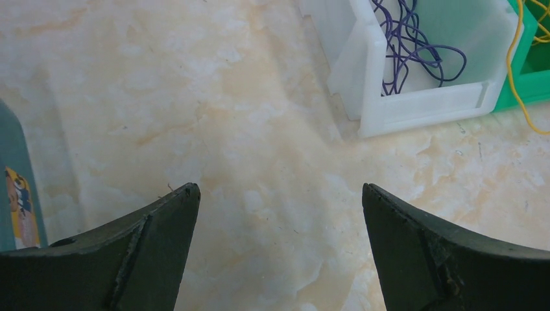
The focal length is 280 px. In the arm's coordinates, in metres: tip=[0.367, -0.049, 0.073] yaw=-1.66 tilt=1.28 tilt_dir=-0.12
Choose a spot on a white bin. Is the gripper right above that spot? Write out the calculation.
White bin: pixel (470, 25)
Where the gripper would land: (272, 214)
Error right in the image ≈ 0.151 m
Error up in the image ≈ 0.141 m
Image right, in the arm's axes = (cos(yaw), sin(yaw)) = (cos(-1.66), sin(-1.66)) = (-0.089, -0.996)
Image up, in the arm's axes = (-sin(yaw), cos(yaw)) = (0.996, -0.089)
Move = error right × image right + error up × image up = 0.151 × (-0.089, -0.996) + 0.141 × (0.996, -0.089) = (0.127, -0.163) m
Goal = tip + move = (0.367, -0.049) + (0.127, -0.163) = (0.494, -0.212) m
Length of the move = √(0.127² + (-0.163)²) = 0.207 m
Lined up (within 0.02 m)? 0.207 ≥ 0.02, so no
